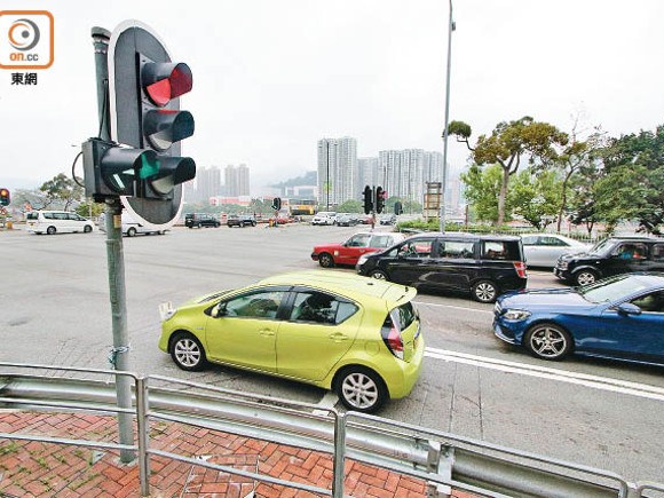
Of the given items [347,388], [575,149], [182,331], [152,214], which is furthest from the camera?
[575,149]

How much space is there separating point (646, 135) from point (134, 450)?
28.7 m

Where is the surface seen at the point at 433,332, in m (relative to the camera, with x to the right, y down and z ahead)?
(1.86, 1.54, 6.95)

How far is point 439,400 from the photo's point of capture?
4.51m

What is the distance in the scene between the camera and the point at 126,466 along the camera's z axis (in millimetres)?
2978

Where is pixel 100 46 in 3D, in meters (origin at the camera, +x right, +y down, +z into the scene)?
(-1.37, -1.20, 2.22)

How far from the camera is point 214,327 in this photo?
4828mm

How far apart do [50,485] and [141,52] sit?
3.12 meters

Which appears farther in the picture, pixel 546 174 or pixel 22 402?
pixel 546 174

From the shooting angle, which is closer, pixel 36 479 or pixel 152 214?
pixel 152 214

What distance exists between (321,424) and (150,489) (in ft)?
4.35

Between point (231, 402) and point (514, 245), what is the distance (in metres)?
8.20

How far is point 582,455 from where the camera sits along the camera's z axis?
11.5 ft

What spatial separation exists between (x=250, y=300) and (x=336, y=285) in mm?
1127

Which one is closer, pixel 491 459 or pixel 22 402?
pixel 491 459

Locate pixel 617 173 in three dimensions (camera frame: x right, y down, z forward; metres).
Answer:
(14.39, -3.80, 19.07)

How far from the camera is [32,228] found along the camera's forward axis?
2581cm

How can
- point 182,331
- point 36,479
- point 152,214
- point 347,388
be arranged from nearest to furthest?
point 152,214
point 36,479
point 347,388
point 182,331

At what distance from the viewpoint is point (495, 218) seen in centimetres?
3466

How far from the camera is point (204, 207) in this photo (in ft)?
259

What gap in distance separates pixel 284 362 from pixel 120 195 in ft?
9.55

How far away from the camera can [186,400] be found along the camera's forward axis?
354 cm

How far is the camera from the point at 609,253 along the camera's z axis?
35.5 feet
